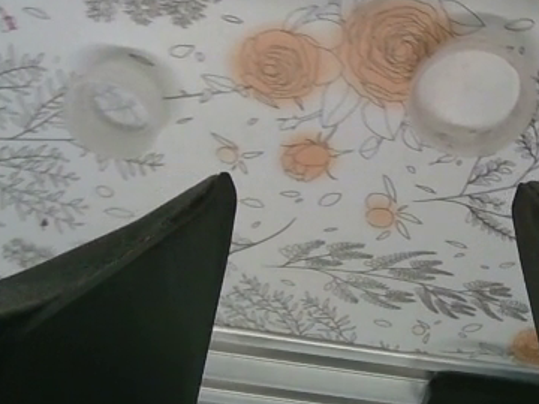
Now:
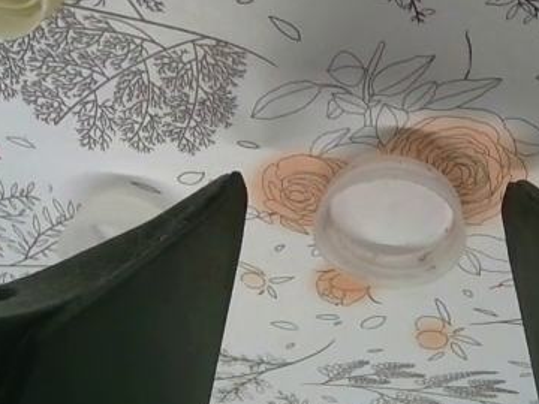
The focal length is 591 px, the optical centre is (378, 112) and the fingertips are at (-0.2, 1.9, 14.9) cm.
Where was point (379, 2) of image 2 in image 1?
out of view
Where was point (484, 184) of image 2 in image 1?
[424, 60]
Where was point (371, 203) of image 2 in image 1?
[332, 79]
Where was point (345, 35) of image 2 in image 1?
out of view
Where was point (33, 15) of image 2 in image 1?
out of view
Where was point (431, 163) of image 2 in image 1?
[383, 40]
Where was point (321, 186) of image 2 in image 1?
[291, 60]
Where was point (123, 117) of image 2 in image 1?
out of view
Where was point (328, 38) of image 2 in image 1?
out of view
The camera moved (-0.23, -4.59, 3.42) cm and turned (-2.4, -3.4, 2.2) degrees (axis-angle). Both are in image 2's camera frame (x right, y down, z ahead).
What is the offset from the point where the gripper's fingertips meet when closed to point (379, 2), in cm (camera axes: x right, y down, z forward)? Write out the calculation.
Match in image 1: out of view, so can't triangulate
Depth ≈ 13.5 cm
Right of the camera = (x - centre x) · depth / focal length = (379 - 378) · 13.5 / 591 = 0.0 cm
Down from the camera = (y - centre y) · depth / focal length = (2 - 112) · 13.5 / 591 = -2.5 cm
Offset = (right, down, depth) - fingertips = (0.0, -2.5, 13.5) - (-0.2, 1.9, 14.9) = (0.2, -4.4, -1.4) cm
If I closed now, would that point be between the fingertips? no
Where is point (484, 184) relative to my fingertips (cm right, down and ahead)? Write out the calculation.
Match in image 1: (424, 60)
Lens distortion: small
Without the rotation = (424, 60) rotated by (2.4, 3.4, -2.2) degrees = (457, 32)
Parallax in y = 32 - 184 = -152 px
Pixels from centre = 32 - 112 = -80 px
Depth = (focal length · move down - pixels from centre · move ahead) / parallax = (591 · (-4.59) - (-80) · 3.42) / (-152) = (-2712.69 - (-273.6)) / (-152) = -2439.09 / (-152) = 16.0 cm
Right of the camera = (x - centre x) · depth / focal length = (484 - 378) · 16.0 / 591 = 2.9 cm
Down from the camera = (y - centre y) · depth / focal length = (184 - 112) · 16.0 / 591 = 1.9 cm
Offset = (right, down, depth) - fingertips = (2.9, 1.9, 16.0) - (-0.2, 1.9, 14.9) = (3.1, 0.0, 1.1) cm
If I closed now, would that point be between the fingertips? maybe
